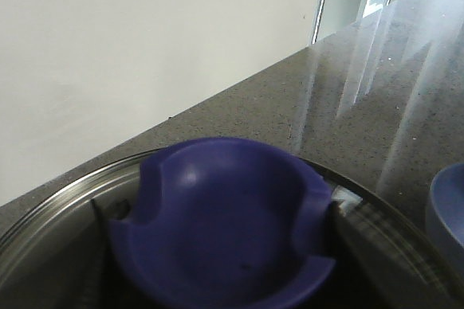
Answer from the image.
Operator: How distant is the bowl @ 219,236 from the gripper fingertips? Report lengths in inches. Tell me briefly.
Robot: Close to 0.3 inches.
